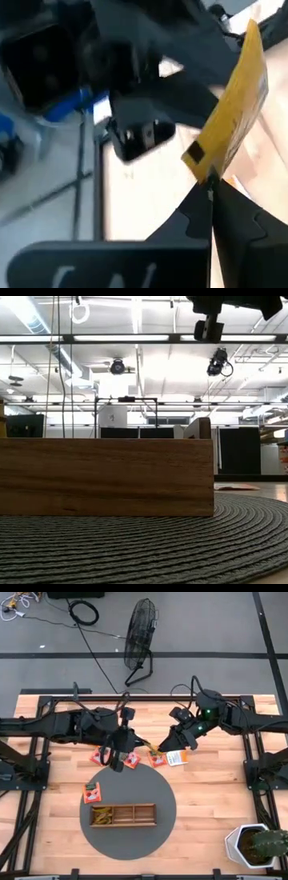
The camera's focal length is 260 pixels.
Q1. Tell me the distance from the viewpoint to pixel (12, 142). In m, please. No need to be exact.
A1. 3.15 m.

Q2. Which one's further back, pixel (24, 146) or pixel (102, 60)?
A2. Pixel (24, 146).

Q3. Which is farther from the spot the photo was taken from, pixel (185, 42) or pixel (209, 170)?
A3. Pixel (185, 42).

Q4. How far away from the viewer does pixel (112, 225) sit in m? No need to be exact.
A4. 0.57 m.

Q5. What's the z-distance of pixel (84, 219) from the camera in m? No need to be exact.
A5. 1.94 m.

